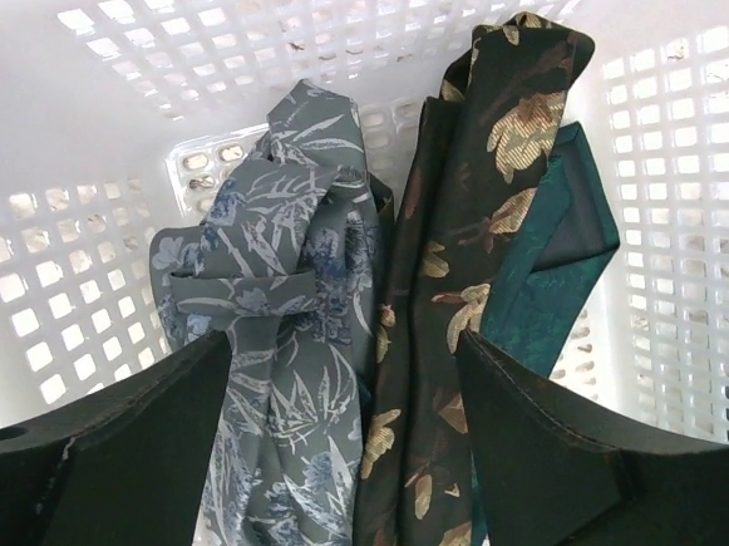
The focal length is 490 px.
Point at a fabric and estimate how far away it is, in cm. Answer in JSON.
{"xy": [276, 270], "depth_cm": 14.8}
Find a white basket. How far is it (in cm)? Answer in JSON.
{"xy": [101, 78], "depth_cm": 15.3}
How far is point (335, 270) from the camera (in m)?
0.163
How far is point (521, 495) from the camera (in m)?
0.089
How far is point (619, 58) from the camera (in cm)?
19.4
